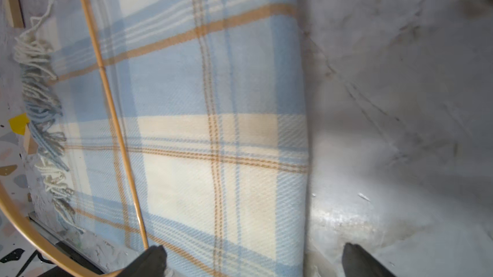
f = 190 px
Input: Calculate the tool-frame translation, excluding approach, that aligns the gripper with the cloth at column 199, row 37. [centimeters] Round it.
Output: left: 5 centimeters, up: 9 centimeters
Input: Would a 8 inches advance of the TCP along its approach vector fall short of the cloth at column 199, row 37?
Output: nope
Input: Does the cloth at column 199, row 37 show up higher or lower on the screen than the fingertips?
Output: higher
